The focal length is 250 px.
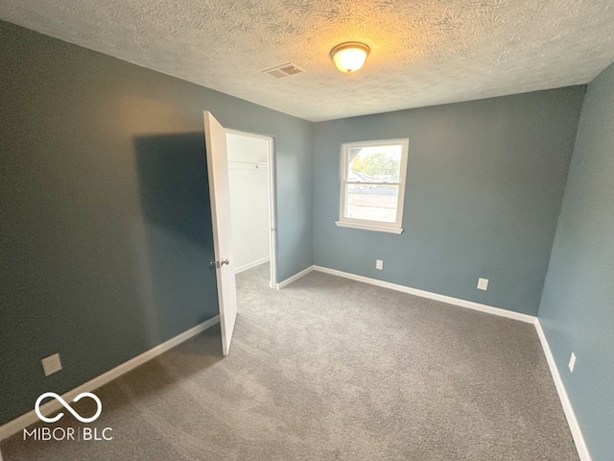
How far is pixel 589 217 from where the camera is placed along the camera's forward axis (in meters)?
1.71

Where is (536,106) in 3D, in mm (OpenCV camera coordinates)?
(2129, -1151, 2289)

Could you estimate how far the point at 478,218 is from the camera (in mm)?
2721

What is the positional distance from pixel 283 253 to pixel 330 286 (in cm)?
82

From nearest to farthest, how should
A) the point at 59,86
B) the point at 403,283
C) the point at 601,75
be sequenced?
1. the point at 59,86
2. the point at 601,75
3. the point at 403,283

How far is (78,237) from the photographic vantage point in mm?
1621

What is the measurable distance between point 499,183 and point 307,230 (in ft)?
7.97

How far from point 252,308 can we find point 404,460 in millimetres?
2001

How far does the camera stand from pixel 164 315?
7.16ft

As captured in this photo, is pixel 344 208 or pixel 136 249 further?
pixel 344 208

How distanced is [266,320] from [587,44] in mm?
3187

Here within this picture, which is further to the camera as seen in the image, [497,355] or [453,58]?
[497,355]

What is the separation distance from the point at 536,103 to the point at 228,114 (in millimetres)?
2904

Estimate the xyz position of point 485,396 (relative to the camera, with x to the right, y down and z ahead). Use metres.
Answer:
(1.26, 1.17, 1.75)

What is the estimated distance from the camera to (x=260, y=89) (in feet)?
7.39

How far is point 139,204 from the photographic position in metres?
1.90

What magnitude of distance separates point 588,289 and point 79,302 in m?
3.34

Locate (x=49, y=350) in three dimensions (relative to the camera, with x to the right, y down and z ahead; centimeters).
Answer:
(-164, 76, 158)

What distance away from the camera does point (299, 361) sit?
208 cm

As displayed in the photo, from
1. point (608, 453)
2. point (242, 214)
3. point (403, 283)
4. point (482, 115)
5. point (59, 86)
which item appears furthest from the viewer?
point (242, 214)

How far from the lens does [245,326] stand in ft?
8.46

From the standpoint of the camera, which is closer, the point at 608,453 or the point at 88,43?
the point at 608,453

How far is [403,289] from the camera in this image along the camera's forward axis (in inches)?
131
